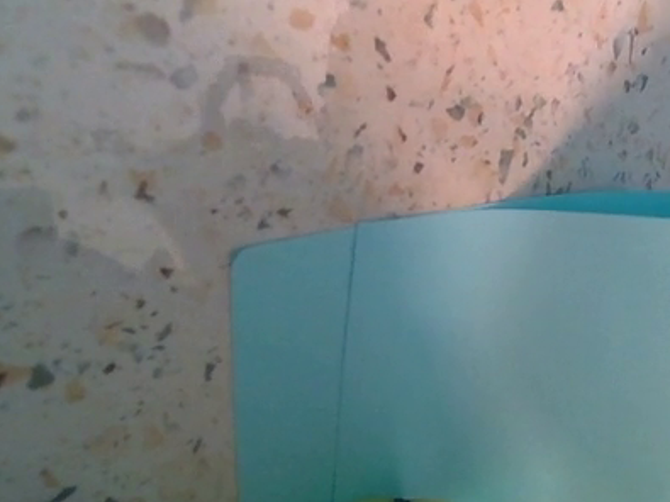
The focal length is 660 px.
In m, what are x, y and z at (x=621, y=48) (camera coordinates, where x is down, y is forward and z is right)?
(-0.030, 0.095, 0.042)

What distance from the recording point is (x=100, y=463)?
0.063 m

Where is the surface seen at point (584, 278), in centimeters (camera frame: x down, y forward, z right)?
(0.4, 8.7, 3.4)

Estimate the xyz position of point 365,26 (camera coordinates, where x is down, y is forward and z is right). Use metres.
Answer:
(-0.022, 0.068, 0.003)

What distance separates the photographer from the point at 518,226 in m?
0.085

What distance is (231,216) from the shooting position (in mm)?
64

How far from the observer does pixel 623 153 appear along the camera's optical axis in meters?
0.103

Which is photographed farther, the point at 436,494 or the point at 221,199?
the point at 436,494

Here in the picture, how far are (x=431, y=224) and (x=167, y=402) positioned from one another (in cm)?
3.6

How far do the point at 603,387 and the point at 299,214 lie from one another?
53 millimetres

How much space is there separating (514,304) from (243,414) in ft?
0.126

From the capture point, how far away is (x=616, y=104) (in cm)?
9.8

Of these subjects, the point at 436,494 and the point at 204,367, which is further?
the point at 436,494

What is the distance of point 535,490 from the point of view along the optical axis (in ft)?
0.310

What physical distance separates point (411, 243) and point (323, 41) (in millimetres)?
25

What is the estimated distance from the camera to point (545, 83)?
8.7 centimetres

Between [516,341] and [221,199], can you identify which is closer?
[221,199]

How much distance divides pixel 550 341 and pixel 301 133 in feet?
0.153

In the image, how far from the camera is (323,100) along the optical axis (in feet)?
0.220

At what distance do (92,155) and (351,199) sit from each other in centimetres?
2.7

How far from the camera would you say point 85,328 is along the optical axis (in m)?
0.059
